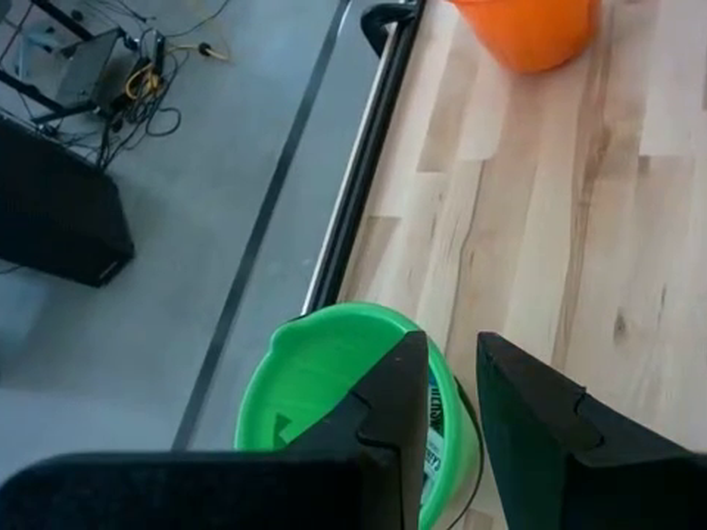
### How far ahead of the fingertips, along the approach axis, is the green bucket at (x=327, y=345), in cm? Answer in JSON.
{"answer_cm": 21}

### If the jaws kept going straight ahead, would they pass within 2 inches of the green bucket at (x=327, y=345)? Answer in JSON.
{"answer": false}

